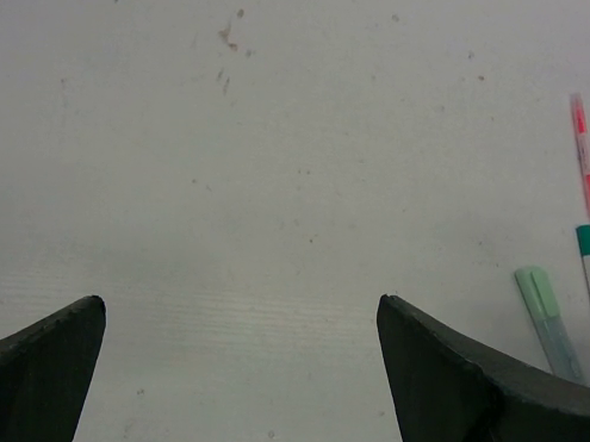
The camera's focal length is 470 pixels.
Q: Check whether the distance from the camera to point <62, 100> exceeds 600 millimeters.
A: no
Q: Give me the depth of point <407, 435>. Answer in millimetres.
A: 123 millimeters
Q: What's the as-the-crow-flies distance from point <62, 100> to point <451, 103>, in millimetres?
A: 351 millimeters
